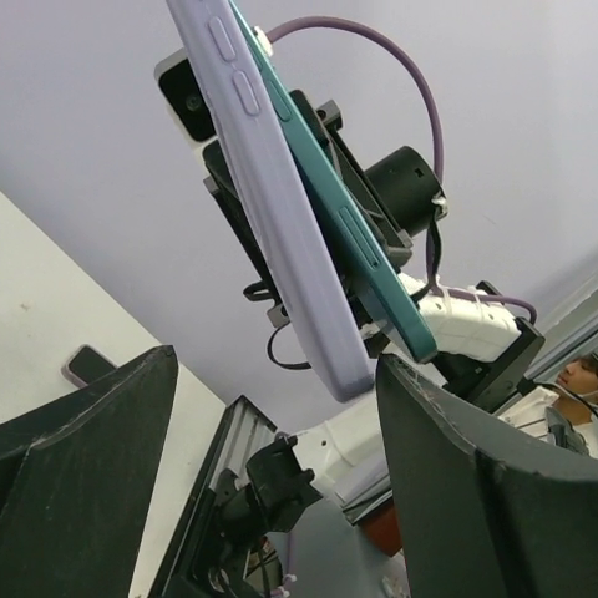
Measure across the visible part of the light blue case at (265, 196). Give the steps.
Real size ≈ 1.7 cm
Edge pixels: (244, 205), (302, 182)
Size in pixels = sqrt((302 - 244)^2 + (205 - 182)^2) = 62 px
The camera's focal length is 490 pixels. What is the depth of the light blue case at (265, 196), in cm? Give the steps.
Distance = focal length * real size / size in pixels = 490 * 1.7 / 62 = 13.4 cm
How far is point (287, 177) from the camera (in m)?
0.13
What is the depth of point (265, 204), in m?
0.13
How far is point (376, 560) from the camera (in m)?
0.87
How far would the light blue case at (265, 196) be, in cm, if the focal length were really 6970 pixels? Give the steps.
Distance = focal length * real size / size in pixels = 6970 * 1.7 / 62 = 191.1 cm
